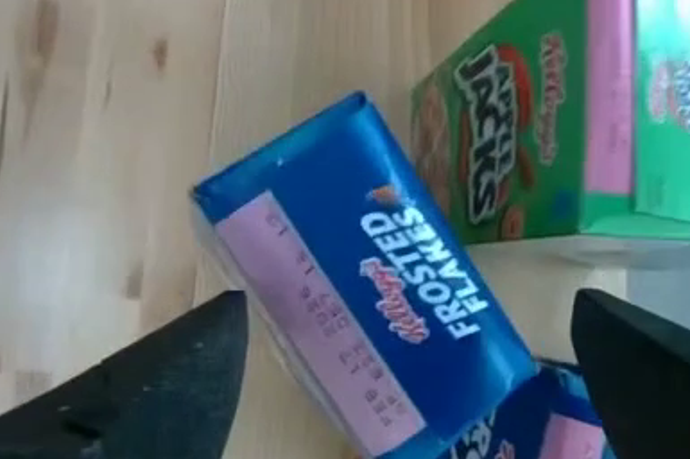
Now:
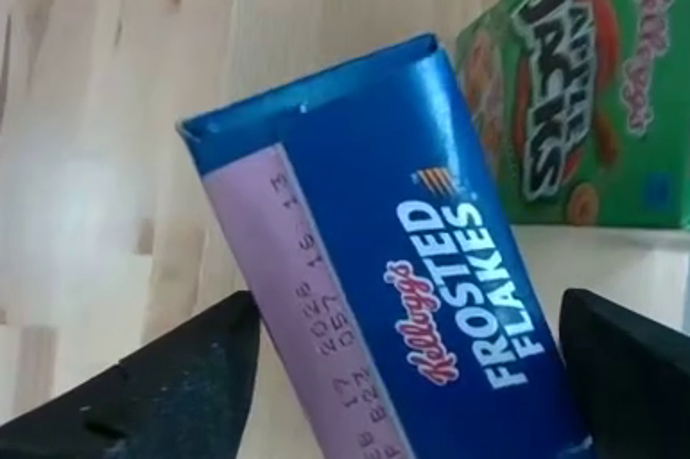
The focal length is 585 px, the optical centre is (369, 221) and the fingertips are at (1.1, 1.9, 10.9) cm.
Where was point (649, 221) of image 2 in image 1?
[558, 230]
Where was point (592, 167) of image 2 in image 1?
[518, 192]
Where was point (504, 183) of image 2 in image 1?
[454, 210]
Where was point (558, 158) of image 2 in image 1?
[493, 187]
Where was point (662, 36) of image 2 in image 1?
[559, 89]
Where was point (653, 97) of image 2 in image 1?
[557, 135]
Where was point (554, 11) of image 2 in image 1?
[485, 70]
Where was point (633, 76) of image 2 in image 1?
[543, 119]
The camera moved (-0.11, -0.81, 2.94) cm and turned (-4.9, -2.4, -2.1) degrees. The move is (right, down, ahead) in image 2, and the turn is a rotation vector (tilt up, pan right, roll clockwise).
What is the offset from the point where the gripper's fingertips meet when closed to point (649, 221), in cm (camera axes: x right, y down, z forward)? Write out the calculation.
Match in image 1: (558, 230)
Lens distortion: small
Corrected for the turn = (558, 230) rotated by (4.9, 2.4, 2.1) degrees = (586, 187)
Shift in x = 586 - 649 = -63 px
Pixels from centre = 586 - 369 = 217 px
Depth = (focal length * move right - pixels from centre * move ahead) / shift = (585 * (-0.11) - 217 * 2.94) / (-63) = (-64.35 - 637.98) / (-63) = -702.33 / (-63) = 11.1 cm
Right of the camera = (x - centre x) * depth / focal length = (649 - 369) * 11.1 / 585 = 5.3 cm
Down from the camera = (y - centre y) * depth / focal length = (221 - 221) * 11.1 / 585 = 0.0 cm
Offset = (right, down, depth) - fingertips = (5.3, 0.0, 11.1) - (1.1, 1.9, 10.9) = (4.2, -1.9, 0.2) cm
Between the fingers? maybe
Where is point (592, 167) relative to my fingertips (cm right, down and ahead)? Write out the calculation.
Match in image 1: (518, 192)
Lens distortion: small
Corrected for the turn = (518, 192) rotated by (4.9, 2.4, 2.1) degrees = (548, 147)
Shift in x = 548 - 592 = -44 px
Pixels from centre = 548 - 369 = 179 px
Depth = (focal length * move right - pixels from centre * move ahead) / shift = (585 * (-0.11) - 179 * 2.94) / (-44) = (-64.35 - 526.26) / (-44) = -590.61 / (-44) = 13.4 cm
Right of the camera = (x - centre x) * depth / focal length = (592 - 369) * 13.4 / 585 = 5.1 cm
Down from the camera = (y - centre y) * depth / focal length = (167 - 221) * 13.4 / 585 = -1.2 cm
Offset = (right, down, depth) - fingertips = (5.1, -1.2, 13.4) - (1.1, 1.9, 10.9) = (4.0, -3.1, 2.5) cm
Between the fingers? no
